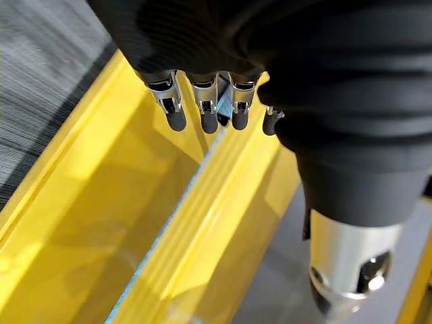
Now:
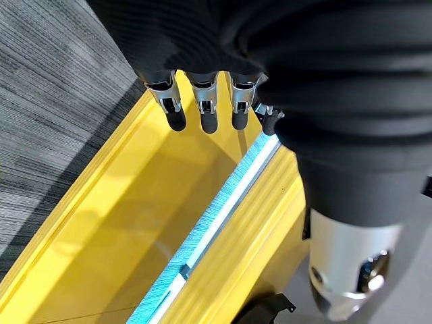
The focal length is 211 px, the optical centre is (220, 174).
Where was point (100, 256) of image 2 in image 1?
[53, 273]
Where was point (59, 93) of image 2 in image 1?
out of view
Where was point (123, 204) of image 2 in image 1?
[74, 214]
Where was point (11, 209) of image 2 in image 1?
out of view
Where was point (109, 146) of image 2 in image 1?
[49, 152]
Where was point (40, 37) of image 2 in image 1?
out of view
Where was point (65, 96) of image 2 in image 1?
out of view
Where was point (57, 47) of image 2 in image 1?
out of view
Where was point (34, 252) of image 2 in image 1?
out of view
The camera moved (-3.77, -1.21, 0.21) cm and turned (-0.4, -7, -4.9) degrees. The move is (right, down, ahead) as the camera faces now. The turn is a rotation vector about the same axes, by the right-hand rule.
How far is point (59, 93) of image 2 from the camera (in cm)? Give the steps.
Same point in image 1: out of view, so can't triangulate
Estimated depth ≈ 45.9 cm
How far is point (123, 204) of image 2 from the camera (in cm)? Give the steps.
Same point in image 1: (74, 214)
Lens distortion: small
With the camera's turn undone = (74, 214) rotated by (0.4, 7, 4.9) degrees = (107, 199)
Disparity in x = 107 − 123 = -16 px
Pixels from centre = 107 − 220 = -113 px
Depth = (focal length × move right − pixels from centre × move ahead) ÷ disparity = (211 × (-3.77) − (-113) × 0.21) ÷ (-16) = (-795.47 − (-23.73)) ÷ (-16) = -771.74 ÷ (-16) = 48.2 cm
